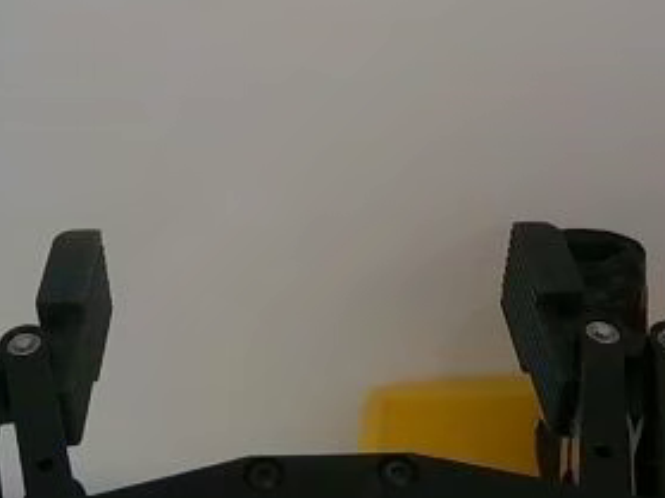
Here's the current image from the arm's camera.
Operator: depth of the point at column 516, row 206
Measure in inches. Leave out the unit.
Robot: 16.6
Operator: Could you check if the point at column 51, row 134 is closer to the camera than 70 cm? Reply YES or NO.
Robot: YES.
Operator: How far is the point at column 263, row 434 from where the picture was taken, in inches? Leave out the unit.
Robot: 18.9
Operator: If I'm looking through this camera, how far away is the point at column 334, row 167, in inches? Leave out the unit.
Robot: 16.5
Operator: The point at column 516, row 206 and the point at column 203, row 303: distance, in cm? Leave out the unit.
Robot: 15.2
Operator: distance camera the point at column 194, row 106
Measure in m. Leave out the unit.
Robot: 0.411
